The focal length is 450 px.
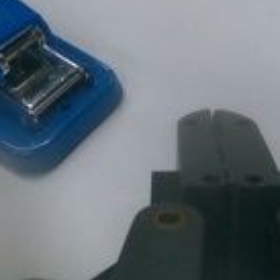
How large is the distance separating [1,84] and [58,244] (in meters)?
0.05

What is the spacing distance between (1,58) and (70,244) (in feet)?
0.20

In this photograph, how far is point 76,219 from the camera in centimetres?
13.8

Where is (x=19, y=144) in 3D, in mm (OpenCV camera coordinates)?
(-38, 1, 145)

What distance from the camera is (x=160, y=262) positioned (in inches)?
2.36

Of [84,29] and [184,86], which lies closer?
[184,86]

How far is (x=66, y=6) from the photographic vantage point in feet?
0.67

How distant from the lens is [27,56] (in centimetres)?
15.0

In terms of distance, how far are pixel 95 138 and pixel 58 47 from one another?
0.133 feet

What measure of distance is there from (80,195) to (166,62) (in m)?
0.07

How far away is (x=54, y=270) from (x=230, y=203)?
0.07 metres

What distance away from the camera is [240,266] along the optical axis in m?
0.08

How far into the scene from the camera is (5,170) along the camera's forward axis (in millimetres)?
152

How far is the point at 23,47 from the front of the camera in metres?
0.14

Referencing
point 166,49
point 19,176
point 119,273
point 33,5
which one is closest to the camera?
point 119,273

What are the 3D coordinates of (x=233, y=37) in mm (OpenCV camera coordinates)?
(39, -43, 181)

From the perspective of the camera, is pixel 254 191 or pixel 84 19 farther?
pixel 84 19

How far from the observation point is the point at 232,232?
7.6 centimetres

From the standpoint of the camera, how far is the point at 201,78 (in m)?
0.17

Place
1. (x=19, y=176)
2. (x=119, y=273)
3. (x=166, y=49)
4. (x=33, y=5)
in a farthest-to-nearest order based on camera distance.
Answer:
1. (x=33, y=5)
2. (x=166, y=49)
3. (x=19, y=176)
4. (x=119, y=273)

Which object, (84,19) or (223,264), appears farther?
(84,19)

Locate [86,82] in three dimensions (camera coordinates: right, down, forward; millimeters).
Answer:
(-18, -20, 155)
